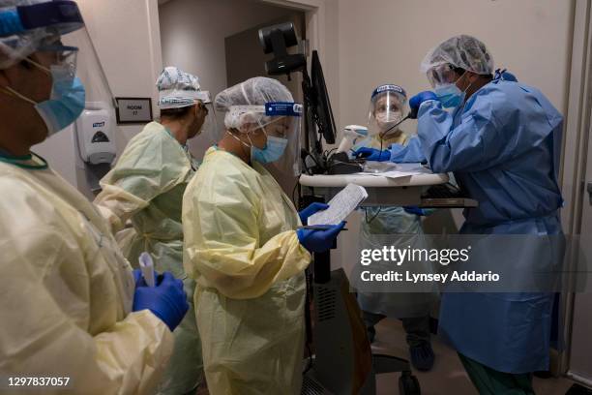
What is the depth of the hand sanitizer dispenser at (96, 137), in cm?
173.3
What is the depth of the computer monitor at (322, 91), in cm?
155.3
